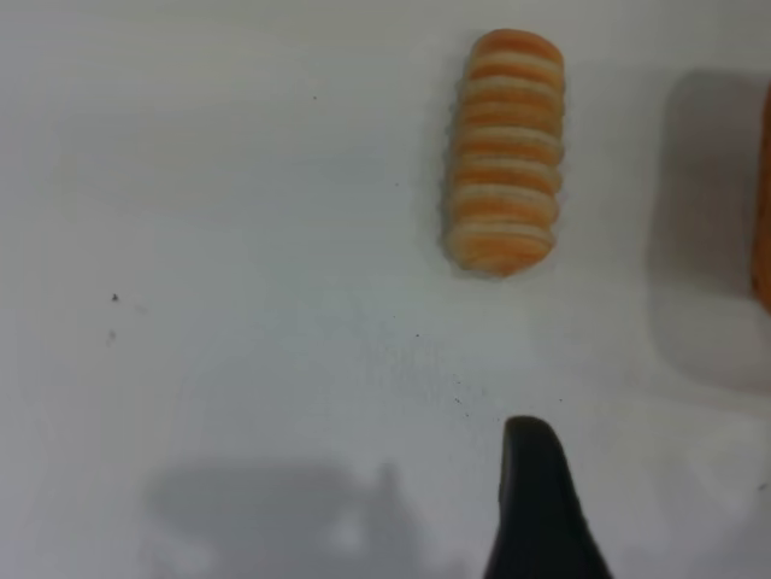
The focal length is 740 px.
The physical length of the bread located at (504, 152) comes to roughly 5.7 inches.
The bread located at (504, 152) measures 2.5 inches across.
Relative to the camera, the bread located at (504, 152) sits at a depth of 16.0 inches.
